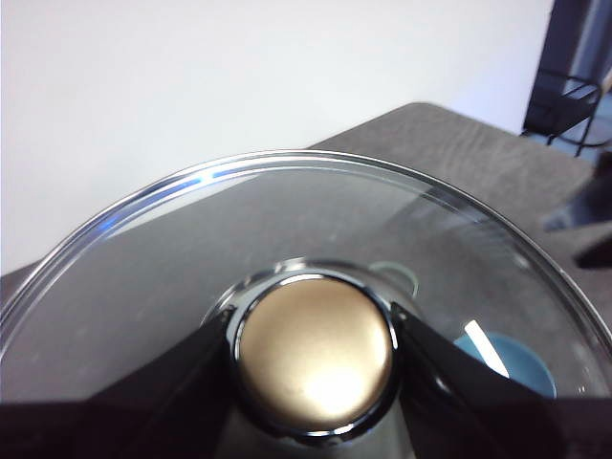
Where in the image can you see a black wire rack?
[564,97]

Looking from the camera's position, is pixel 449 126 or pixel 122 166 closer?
pixel 122 166

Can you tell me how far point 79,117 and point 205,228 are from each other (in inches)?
23.41

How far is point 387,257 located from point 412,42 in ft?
3.17

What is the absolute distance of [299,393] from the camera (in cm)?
9.1

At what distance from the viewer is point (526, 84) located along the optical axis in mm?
1513

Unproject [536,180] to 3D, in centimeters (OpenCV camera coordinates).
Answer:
(43.8, -9.8, 85.6)

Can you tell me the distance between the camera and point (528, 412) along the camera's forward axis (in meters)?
0.06

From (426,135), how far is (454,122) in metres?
0.10

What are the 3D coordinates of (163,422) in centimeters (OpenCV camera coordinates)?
(-2.7, 3.4, 7.7)

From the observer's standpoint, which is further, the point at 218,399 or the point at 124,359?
the point at 124,359

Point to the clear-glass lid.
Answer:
[287,220]

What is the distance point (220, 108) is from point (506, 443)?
2.671 feet

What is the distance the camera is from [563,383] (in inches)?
5.98

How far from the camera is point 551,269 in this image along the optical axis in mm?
169

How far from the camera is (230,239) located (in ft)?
0.64

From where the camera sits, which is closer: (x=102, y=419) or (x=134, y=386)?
(x=102, y=419)

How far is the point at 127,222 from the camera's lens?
0.581ft

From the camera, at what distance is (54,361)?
15.6 centimetres
